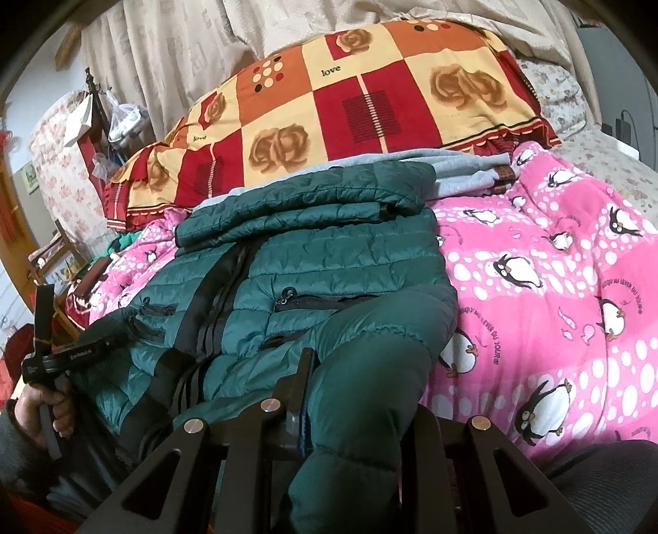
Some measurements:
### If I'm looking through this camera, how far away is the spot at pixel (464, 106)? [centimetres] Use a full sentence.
The spot at pixel (464, 106) appears at a camera distance of 39.4 cm.

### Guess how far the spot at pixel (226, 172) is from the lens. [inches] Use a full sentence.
The spot at pixel (226, 172) has a depth from the camera of 27.1 in.

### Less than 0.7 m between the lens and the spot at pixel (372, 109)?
yes

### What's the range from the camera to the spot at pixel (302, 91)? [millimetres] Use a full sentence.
The spot at pixel (302, 91) is at a depth of 542 mm.

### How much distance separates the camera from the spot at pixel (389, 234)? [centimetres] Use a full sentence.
Along the camera's viewing axis, the spot at pixel (389, 234) is 25.4 cm out.

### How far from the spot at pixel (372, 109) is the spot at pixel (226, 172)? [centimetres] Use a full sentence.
Between the spot at pixel (226, 172) and the spot at pixel (372, 109), the distance is 47.8 cm.

